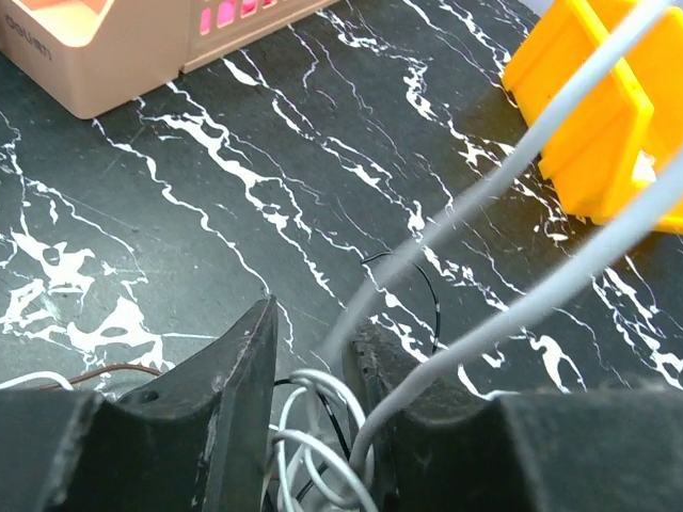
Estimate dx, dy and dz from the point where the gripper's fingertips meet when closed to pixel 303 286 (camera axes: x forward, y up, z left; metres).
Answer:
(0.068, 0.005, 0.006)

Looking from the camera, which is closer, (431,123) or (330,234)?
(330,234)

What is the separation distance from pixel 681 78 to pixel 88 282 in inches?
16.35

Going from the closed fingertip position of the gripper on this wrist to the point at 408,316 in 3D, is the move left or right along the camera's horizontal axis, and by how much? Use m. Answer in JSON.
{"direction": "right", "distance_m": 0.044}

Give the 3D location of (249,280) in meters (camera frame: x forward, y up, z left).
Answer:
(0.209, -0.011, 0.042)

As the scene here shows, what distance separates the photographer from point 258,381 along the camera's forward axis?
0.10 m

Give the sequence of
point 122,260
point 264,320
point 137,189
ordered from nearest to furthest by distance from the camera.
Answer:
point 264,320 → point 122,260 → point 137,189

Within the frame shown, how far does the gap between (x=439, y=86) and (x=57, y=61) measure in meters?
0.25

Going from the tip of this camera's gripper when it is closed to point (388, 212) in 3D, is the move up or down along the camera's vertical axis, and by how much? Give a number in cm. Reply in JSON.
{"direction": "up", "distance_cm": 4.3}

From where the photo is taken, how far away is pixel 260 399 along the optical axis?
105 millimetres

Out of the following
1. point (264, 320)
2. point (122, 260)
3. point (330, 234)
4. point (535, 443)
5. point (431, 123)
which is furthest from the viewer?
point (431, 123)

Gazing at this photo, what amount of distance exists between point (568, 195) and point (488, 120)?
8.0cm

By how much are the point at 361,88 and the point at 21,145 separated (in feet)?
0.67

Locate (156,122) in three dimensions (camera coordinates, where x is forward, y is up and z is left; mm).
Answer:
(238, 71, 98)

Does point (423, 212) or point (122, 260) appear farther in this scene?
point (423, 212)

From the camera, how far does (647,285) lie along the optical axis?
0.30 meters

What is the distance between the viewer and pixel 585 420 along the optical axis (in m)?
0.03

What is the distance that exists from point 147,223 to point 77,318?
0.05m

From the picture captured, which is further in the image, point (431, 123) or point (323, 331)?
point (431, 123)

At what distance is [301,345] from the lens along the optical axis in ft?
0.66

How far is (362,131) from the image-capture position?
0.29m

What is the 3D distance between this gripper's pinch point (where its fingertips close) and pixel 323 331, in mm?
61

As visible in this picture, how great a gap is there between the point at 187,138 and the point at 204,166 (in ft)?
0.07

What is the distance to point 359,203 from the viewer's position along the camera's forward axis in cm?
25.7

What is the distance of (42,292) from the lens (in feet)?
0.57

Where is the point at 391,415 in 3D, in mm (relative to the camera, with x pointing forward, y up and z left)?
(68, -23, -7)

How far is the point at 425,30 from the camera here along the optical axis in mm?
384
